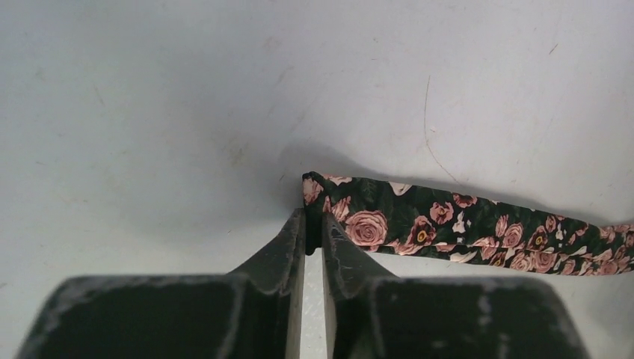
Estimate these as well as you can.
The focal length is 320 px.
Sideways, where's the fabric at column 406, row 220 compared to the fingertips? -> Right by 5.0 centimetres.
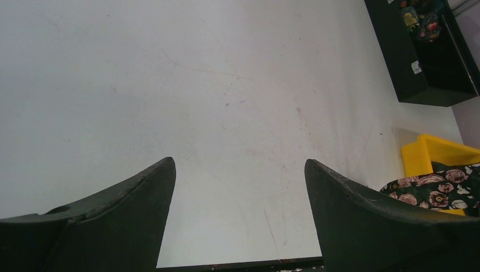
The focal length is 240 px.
Sideways, where's the fabric at column 444, row 190 compared to the fingertips? -> Right by 30.6 centimetres.
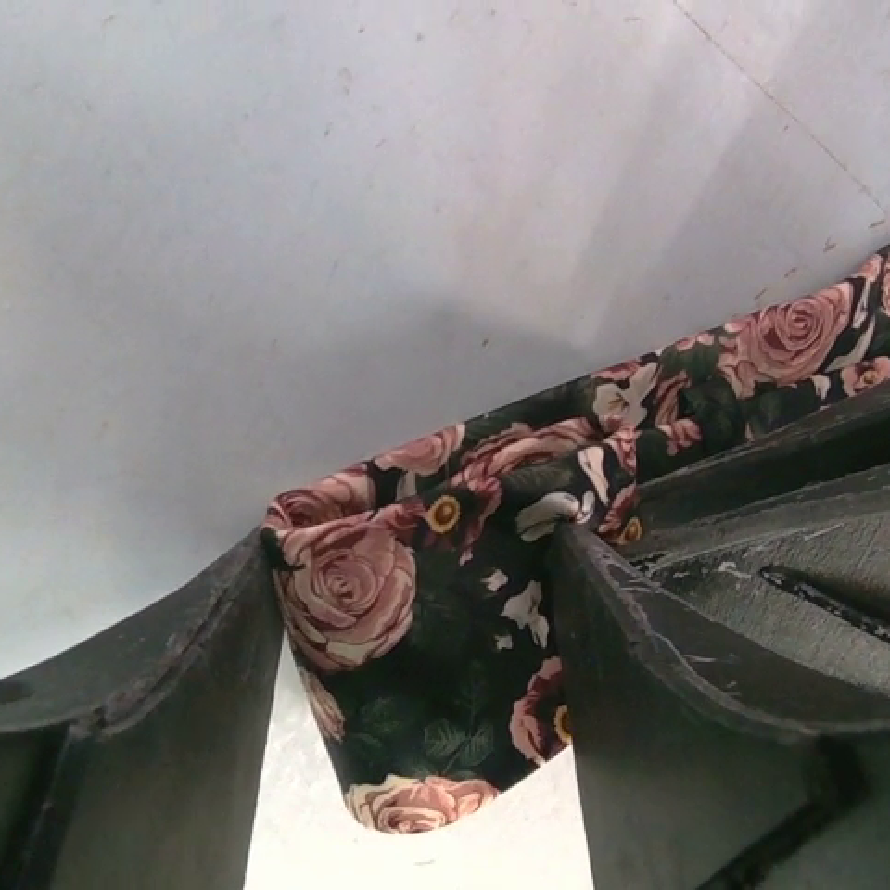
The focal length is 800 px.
Sideways, where's the fabric at column 403, row 546 compared to the fingertips? -> Left by 0.3 centimetres.
